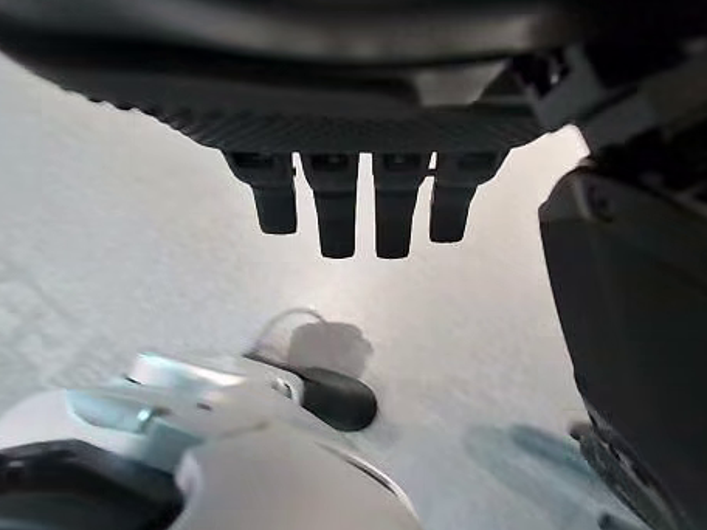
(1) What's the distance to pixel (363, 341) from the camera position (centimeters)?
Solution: Pixel (363, 341) is at a depth of 57 cm.
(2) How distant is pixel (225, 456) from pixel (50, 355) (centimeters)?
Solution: Going straight from pixel (50, 355) to pixel (225, 456) covers 50 cm.
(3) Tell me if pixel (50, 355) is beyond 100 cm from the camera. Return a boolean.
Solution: False
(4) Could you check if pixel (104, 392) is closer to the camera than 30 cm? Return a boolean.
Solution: True
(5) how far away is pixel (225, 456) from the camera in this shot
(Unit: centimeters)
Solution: From where the picture was taken, pixel (225, 456) is about 16 cm away.
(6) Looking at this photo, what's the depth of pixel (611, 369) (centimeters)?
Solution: Along the camera's viewing axis, pixel (611, 369) is 7 cm out.
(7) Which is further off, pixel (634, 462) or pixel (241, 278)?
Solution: From the camera's viewpoint, the farther of pixel (634, 462) and pixel (241, 278) is pixel (241, 278).
